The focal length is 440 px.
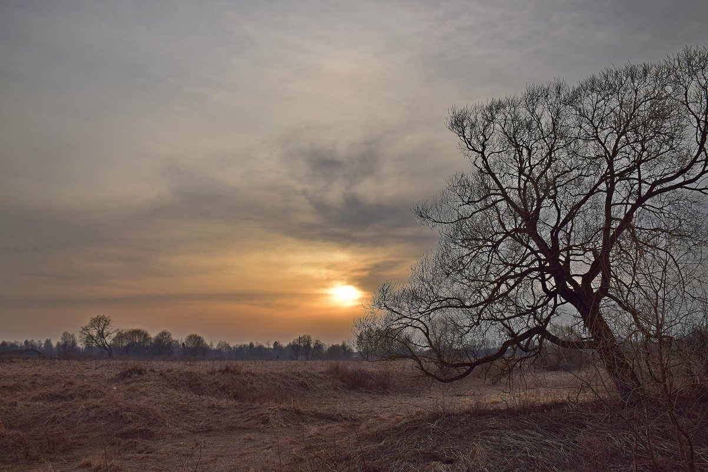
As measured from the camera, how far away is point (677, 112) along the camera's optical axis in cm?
984

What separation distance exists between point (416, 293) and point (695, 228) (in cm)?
643

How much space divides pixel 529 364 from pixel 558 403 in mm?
1060

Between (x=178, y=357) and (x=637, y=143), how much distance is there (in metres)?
78.6

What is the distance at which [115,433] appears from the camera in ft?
41.7

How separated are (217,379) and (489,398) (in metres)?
13.6

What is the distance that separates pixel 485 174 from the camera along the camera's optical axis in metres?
11.4

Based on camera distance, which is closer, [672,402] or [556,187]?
[672,402]

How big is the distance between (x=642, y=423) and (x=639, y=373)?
2.33 m

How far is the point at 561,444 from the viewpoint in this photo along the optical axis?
25.4 ft

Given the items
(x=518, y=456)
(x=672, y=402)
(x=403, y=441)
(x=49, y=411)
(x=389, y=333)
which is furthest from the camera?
(x=49, y=411)

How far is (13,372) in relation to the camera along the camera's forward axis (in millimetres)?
26109

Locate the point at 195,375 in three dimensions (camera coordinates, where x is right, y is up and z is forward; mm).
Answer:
(-8305, -7273, 23156)

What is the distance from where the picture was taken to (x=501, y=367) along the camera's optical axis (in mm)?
10961

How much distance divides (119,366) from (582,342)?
120 ft

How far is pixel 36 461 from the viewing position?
1062cm

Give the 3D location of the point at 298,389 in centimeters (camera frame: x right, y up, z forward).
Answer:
(-327, -910, 2630)

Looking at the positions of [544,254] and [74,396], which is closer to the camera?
[544,254]

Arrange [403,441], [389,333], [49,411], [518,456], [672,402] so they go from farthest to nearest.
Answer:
[49,411] → [389,333] → [403,441] → [518,456] → [672,402]

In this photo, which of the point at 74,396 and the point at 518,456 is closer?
the point at 518,456

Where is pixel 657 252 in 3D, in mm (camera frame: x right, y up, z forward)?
(4539, -247, 6629)

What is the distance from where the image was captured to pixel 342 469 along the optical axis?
841 centimetres

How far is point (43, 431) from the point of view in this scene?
12.5m
